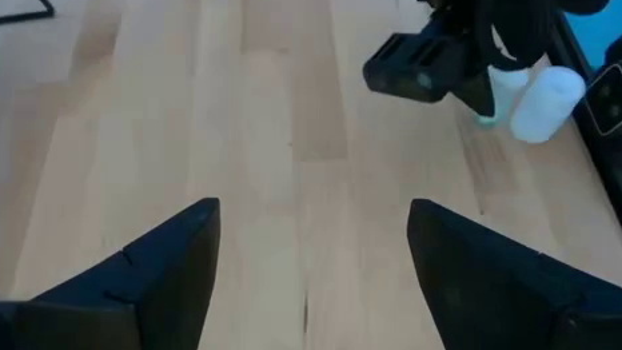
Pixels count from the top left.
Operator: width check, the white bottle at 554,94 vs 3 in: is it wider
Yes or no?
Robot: No.
